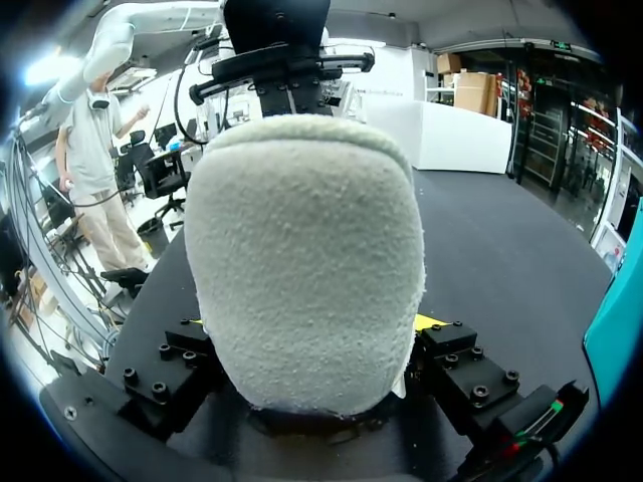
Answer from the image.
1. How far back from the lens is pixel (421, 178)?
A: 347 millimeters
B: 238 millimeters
A
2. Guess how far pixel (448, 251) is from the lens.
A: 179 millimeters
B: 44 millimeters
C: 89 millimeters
A
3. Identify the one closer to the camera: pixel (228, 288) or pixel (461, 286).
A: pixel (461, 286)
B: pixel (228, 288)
B
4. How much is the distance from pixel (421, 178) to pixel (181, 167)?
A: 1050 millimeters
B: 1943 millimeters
B
